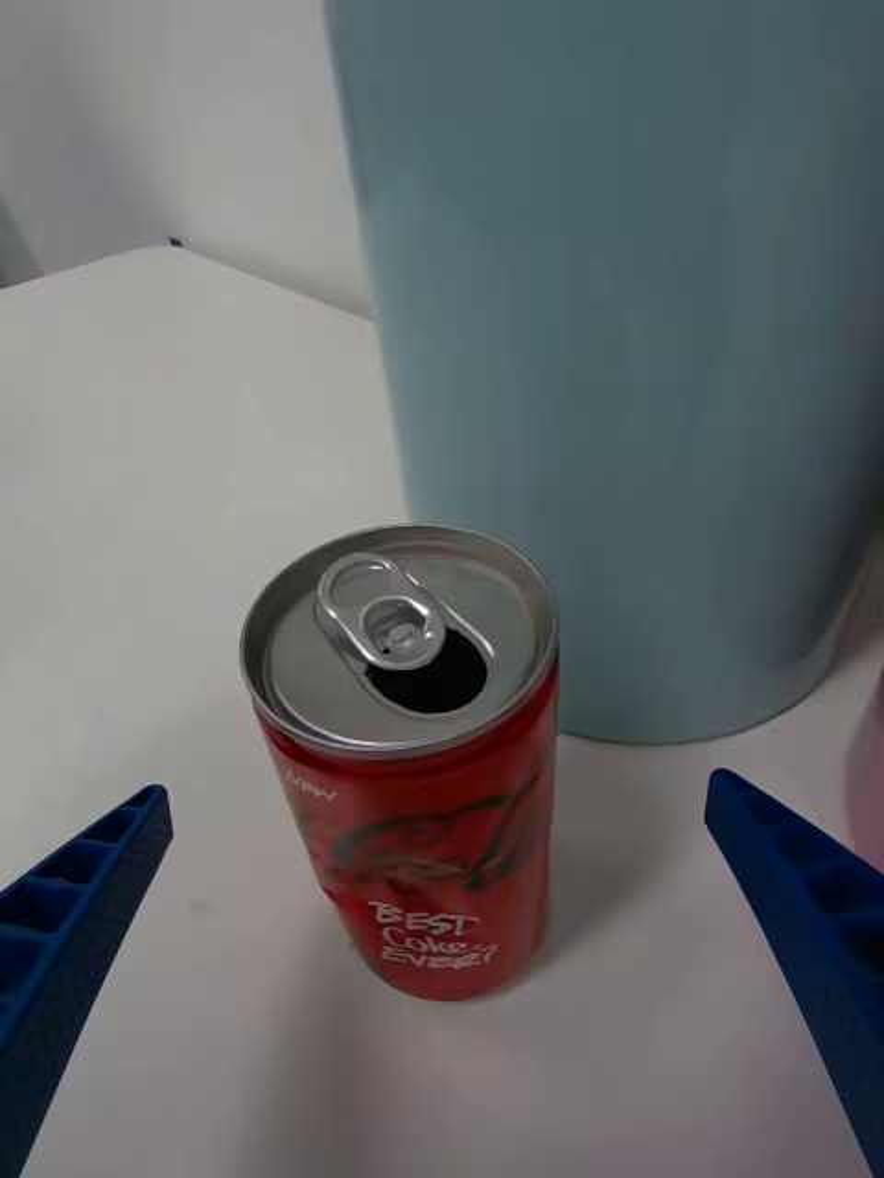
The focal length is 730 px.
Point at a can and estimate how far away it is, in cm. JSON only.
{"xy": [409, 718], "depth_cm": 10.8}
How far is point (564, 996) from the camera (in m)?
0.169
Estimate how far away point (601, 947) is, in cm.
17.7
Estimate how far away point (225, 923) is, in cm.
19.0
